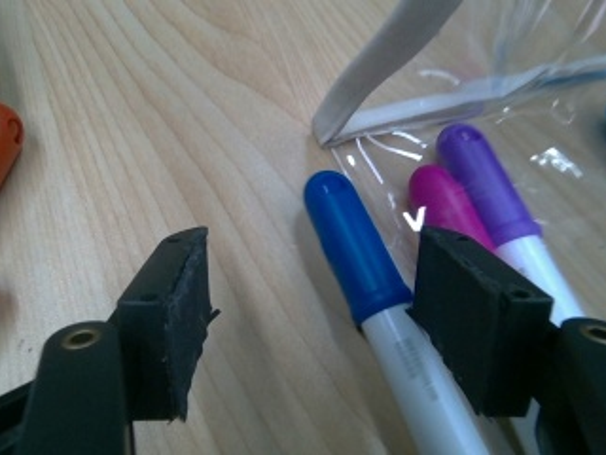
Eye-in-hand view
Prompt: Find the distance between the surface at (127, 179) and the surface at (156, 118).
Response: Straight line: 2.8 cm.

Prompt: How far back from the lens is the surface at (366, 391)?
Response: 11.0 cm, roughly.

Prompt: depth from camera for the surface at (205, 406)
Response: Roughly 10.2 cm.

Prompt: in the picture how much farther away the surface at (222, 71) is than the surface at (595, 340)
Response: That's about 9.9 cm.

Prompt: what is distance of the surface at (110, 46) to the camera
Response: 16.1 cm, roughly.

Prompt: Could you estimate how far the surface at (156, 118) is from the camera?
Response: I'd estimate 14.6 cm.

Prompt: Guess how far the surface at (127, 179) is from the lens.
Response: Maybe 13.1 cm.

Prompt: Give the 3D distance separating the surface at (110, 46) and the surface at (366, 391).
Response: Roughly 15.9 cm in a straight line.

